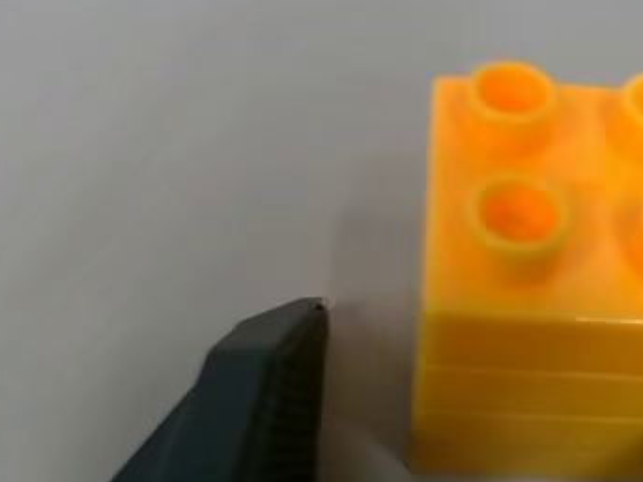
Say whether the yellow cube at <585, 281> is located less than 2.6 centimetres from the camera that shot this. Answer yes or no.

No

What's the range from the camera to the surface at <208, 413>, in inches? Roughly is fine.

Its depth is about 3 inches.

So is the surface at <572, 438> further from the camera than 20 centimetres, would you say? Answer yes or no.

No

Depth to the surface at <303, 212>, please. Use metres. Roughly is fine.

Around 0.12 metres.

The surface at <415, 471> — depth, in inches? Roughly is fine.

Roughly 4 inches.

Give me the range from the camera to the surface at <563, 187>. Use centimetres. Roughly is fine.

The depth is 7 centimetres.

